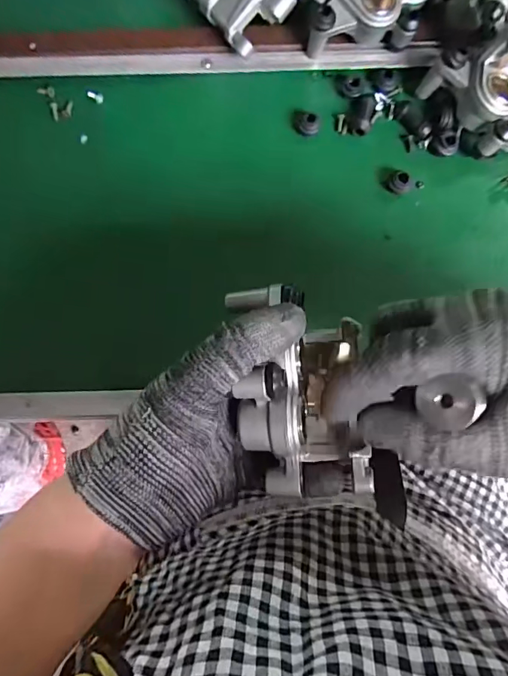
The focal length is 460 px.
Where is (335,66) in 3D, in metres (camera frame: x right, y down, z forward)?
(0.065, -0.218, 0.365)

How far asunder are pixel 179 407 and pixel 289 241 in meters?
0.232

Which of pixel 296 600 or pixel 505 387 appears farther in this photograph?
pixel 296 600

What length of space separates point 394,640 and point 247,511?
16.7 centimetres

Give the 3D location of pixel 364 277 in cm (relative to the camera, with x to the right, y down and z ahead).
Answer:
(8.7, -4.8, 36.1)

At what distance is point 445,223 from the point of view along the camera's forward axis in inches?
13.93

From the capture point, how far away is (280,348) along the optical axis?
0.203 metres

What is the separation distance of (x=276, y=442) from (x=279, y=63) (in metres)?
0.311

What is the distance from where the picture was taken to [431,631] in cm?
19.1

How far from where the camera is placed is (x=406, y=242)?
1.159 feet

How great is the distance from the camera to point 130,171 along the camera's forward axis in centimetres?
38.1

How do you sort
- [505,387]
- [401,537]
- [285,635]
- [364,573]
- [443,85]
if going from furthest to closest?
[443,85], [401,537], [364,573], [285,635], [505,387]

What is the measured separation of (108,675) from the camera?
15.6 cm

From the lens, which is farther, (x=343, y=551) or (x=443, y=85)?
(x=443, y=85)

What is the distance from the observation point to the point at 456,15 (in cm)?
32.0

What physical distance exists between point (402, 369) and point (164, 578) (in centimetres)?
18.9

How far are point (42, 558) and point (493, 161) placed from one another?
0.405m

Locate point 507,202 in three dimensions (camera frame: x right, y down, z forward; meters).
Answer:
(0.198, -0.106, 0.355)

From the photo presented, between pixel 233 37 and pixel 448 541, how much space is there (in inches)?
15.96

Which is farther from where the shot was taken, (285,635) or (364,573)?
(364,573)

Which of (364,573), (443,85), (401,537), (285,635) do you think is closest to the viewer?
(285,635)

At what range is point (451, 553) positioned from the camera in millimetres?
325

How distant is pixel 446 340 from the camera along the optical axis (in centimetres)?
17.9
